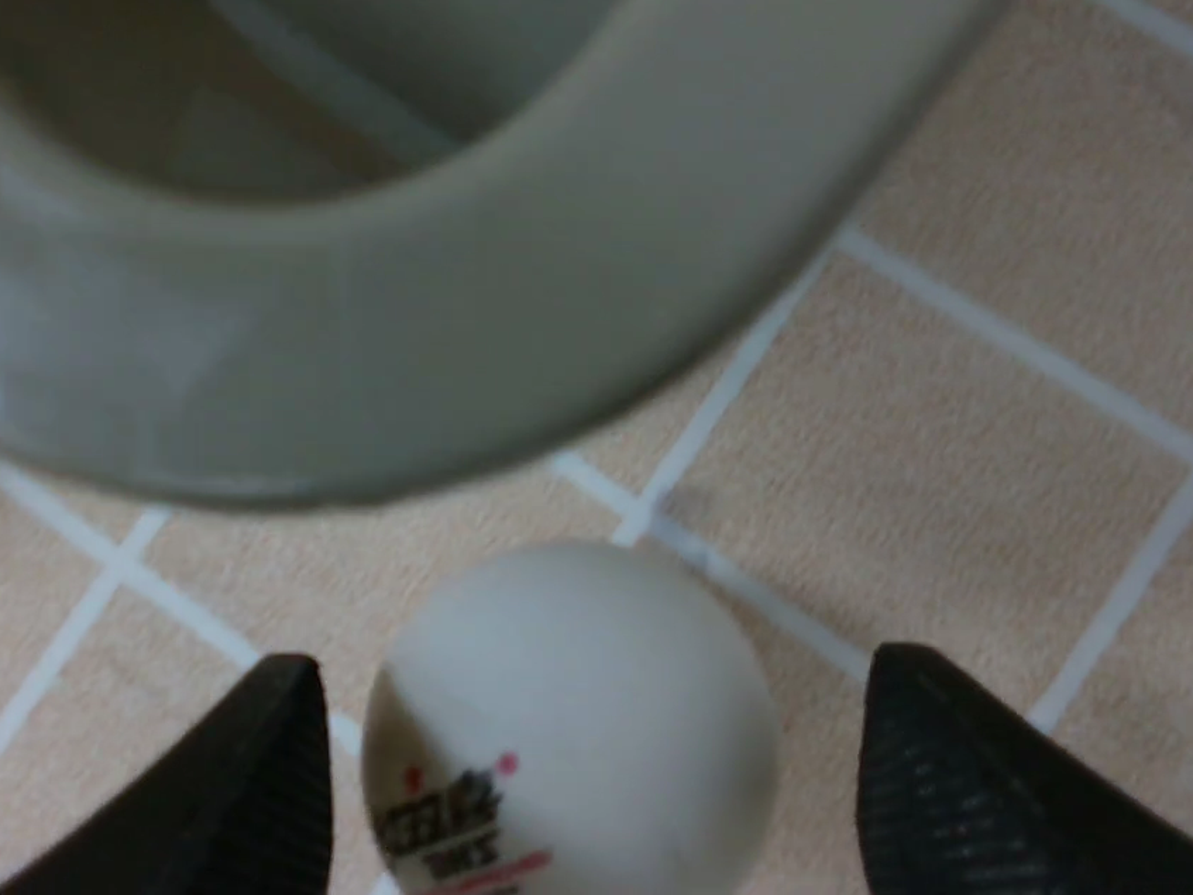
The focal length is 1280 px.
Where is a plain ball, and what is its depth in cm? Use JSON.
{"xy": [573, 713], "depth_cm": 10.5}
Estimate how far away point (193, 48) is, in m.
0.153
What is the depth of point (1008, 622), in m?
0.140
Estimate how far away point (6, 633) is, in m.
0.152
